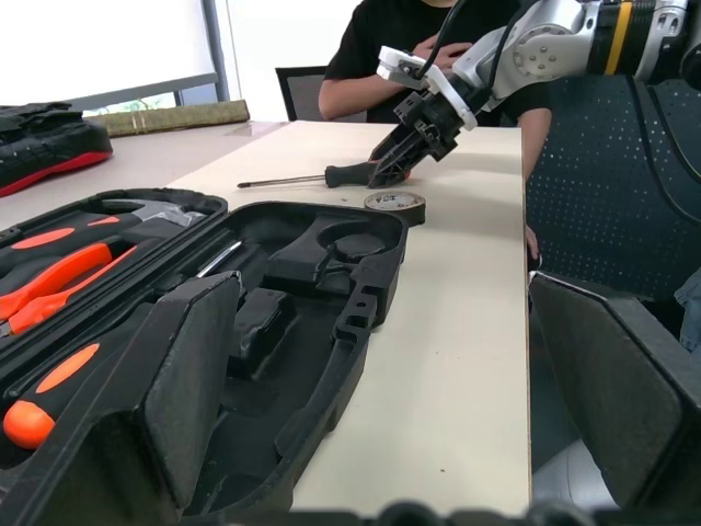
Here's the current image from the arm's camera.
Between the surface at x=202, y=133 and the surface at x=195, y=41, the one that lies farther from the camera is the surface at x=195, y=41.
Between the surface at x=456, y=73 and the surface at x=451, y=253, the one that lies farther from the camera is the surface at x=456, y=73.
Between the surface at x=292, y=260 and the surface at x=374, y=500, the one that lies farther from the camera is the surface at x=292, y=260.
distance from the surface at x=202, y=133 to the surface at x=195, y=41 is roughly 26.8 inches
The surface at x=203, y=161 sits 22.3 inches from the camera.
